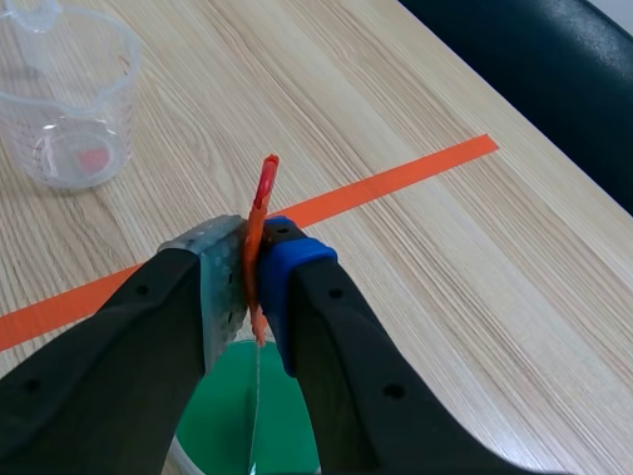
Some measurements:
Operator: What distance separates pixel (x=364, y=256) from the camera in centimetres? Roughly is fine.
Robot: Around 35 cm.
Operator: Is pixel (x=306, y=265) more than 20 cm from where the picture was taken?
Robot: No.
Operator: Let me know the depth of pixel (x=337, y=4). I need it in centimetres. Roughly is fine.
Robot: Approximately 53 cm.
